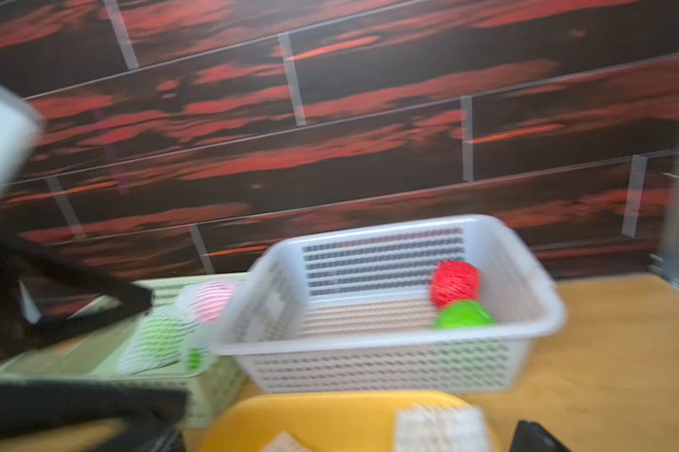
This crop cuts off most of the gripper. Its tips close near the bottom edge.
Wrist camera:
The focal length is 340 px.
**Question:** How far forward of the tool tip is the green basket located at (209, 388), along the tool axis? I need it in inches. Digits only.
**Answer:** 8.1

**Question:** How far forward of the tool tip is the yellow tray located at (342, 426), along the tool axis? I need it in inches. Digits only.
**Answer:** 6.3

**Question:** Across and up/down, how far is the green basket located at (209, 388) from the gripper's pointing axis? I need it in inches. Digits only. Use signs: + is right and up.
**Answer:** -5.8, -8.1

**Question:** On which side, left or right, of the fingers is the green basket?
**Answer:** left

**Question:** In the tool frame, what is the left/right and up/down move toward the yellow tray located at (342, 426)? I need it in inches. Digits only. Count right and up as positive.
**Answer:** -0.1, -7.9

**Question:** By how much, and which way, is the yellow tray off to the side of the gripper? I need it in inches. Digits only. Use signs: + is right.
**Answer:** -0.1

